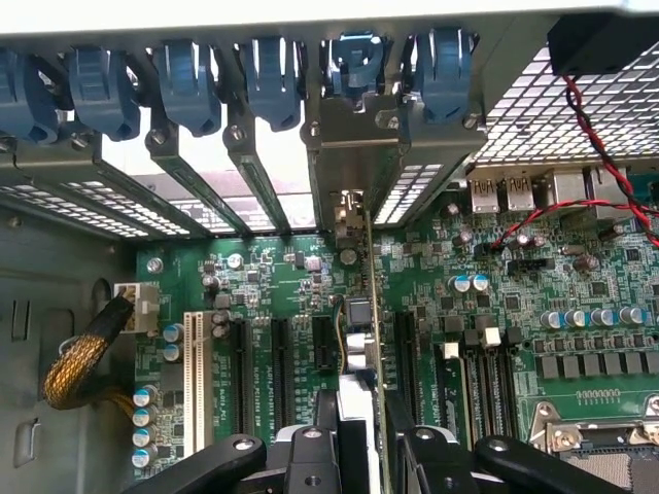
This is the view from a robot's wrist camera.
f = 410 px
What is the direct line distance between the motherboard at [515, 329] and the blue clips at [355, 62], in meters? 0.158
I'm trying to tell which is farther from the camera, the blue clips at [355, 62] or the spot at [512, 338]. spot at [512, 338]
Depth check: is the spot at [141, 197] in front of the spot at [208, 265] from the camera's point of view? Yes or no? yes
